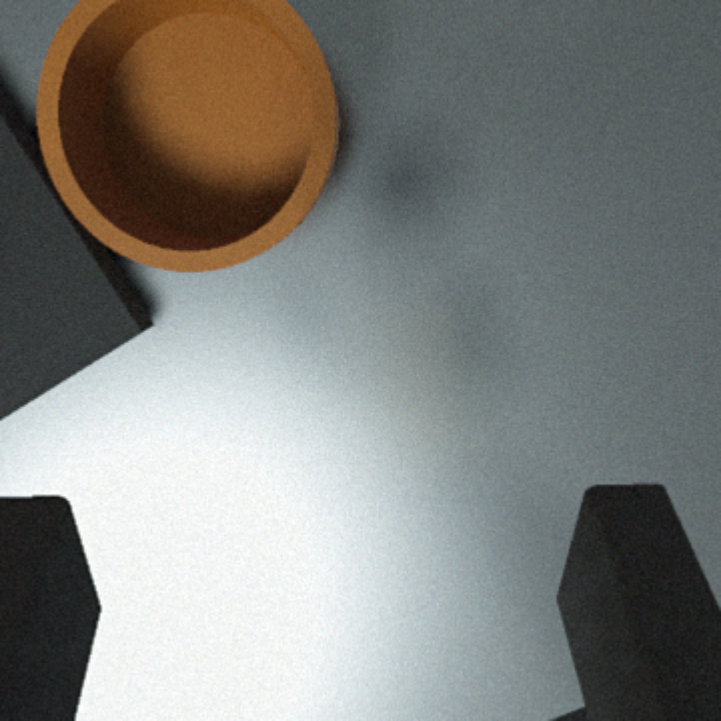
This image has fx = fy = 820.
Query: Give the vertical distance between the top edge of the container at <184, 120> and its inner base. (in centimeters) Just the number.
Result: 2.4
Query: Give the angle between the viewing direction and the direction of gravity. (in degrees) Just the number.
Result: 12
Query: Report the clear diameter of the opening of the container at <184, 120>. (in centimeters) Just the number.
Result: 5.6
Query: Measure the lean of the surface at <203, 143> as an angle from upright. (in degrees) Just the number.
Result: 90
